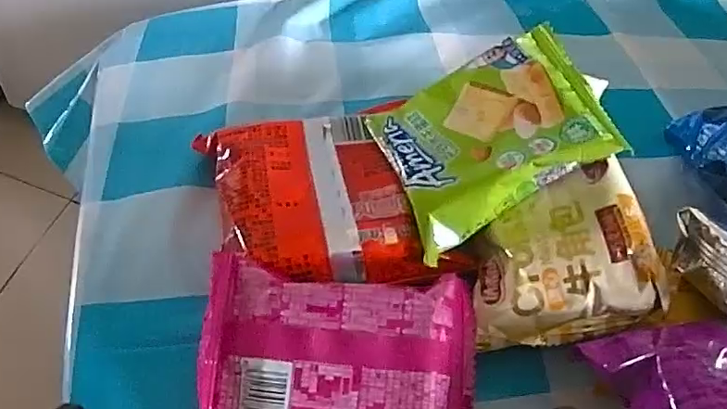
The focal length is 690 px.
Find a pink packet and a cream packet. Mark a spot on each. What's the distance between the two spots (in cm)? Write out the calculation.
Pink packet: at (333, 382), depth ≈ 21.1 cm
Cream packet: at (570, 266), depth ≈ 21.1 cm
Difference in the image plane ≈ 8.3 cm
Depth difference = 21.1 - 21.1 = 0.0 cm
Distance = √(difference in the image plane² + depth difference²) = √(8.3² + 0.0²) = 8.3 cm
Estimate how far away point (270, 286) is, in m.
0.220
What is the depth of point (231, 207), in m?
0.249
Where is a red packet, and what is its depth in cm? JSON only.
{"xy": [301, 210], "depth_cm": 24.3}
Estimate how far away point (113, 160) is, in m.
0.310
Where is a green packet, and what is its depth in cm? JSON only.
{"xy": [491, 132], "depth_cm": 23.2}
